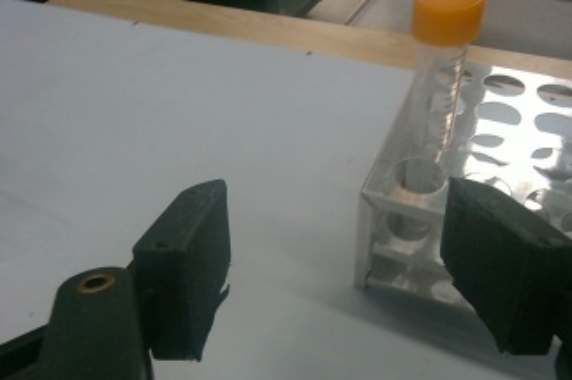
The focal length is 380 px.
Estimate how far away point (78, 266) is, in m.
0.211
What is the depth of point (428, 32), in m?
0.116
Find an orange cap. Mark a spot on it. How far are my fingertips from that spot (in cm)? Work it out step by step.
Where the fingertips would meet: at (339, 233), depth ≈ 11.2 cm
Orange cap: at (446, 25), depth ≈ 11.2 cm
Forward = object depth − fingertip depth = 11.2 − 11.2 = 0.0 cm
Right of the fingertips ≈ 3.2 cm
Down from the fingertips ≈ -6.1 cm
Straight-line distance = √(forward² + right² + down²) = √(0.0² + 3.2² + (-6.1)²) = 6.9 cm
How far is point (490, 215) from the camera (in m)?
0.083
